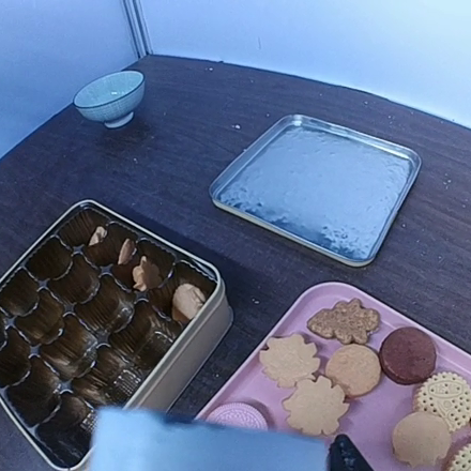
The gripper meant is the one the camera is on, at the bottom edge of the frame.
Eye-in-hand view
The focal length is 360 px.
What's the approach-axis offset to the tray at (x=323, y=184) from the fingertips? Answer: 31.6 centimetres
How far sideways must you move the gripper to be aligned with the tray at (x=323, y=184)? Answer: right by 6.4 centimetres
